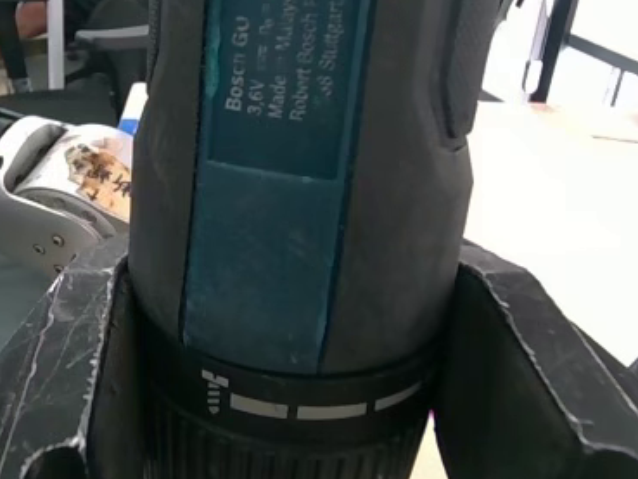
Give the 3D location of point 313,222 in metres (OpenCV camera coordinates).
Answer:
(-0.001, -0.002, 0.064)

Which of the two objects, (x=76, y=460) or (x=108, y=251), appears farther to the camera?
(x=108, y=251)

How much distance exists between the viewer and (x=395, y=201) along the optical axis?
0.214 ft

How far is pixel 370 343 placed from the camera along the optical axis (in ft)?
0.235

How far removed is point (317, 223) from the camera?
6.5 cm

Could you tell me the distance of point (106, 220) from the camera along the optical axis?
0.783 feet

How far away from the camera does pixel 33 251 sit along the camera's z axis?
25.1 centimetres

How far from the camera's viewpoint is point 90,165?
0.804 feet

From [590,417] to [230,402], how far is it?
3.4cm

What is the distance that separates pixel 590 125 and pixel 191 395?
0.669m

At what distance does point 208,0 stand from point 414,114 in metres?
0.021

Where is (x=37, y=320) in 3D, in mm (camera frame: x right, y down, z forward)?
(-29, 8, 67)

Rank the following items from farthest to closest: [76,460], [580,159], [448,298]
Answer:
1. [580,159]
2. [448,298]
3. [76,460]

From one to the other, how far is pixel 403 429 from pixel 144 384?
0.100ft

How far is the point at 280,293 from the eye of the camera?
67mm

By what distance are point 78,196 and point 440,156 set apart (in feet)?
0.645

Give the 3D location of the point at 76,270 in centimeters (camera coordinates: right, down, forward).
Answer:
(-2.8, 0.4, 7.6)

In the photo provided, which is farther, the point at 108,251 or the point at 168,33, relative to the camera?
the point at 108,251

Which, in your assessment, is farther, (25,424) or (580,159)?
(580,159)

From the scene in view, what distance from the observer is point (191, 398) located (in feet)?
0.246

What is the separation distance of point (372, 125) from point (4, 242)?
0.229 meters

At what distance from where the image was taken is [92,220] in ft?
0.784

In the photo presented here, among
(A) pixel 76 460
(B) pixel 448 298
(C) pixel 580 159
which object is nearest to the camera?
(A) pixel 76 460
